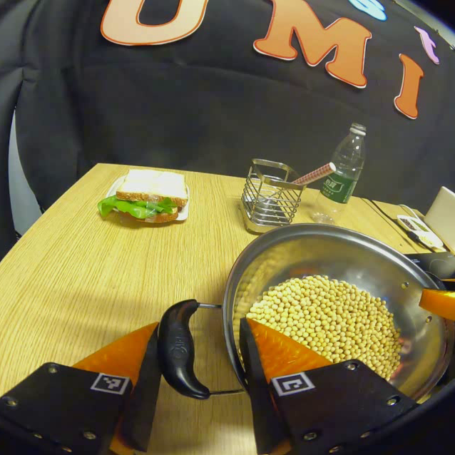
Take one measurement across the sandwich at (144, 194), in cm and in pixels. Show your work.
True size ≈ 10.9 cm
Endpoints: (116, 191), (187, 200)
Apparent size = √((187 − 116)² + (200 − 191)²) = 72 px
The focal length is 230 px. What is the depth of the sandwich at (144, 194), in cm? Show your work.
Distance = focal length × true size / apparent size = 230 × 10.9 / 72 = 34.8 cm
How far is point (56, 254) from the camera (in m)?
0.25
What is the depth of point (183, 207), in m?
0.38
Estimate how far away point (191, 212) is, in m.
0.39
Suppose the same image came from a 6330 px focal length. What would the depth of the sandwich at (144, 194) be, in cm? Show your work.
Distance = focal length × true size / apparent size = 6330 × 10.9 / 72 = 958.3 cm
